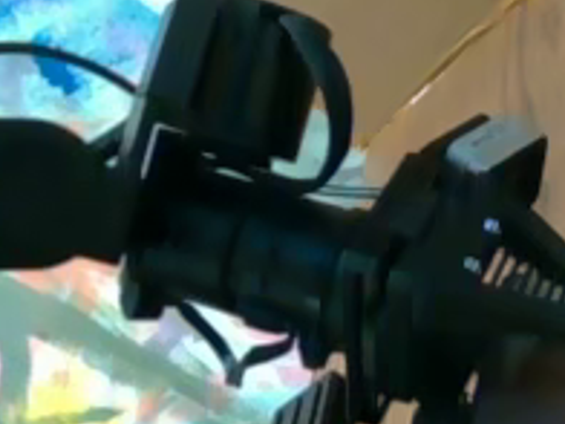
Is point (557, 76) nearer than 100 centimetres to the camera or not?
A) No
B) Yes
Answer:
B
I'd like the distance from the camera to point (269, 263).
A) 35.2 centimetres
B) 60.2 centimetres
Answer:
A
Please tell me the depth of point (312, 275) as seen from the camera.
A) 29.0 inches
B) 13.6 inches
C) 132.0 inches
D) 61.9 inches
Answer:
B
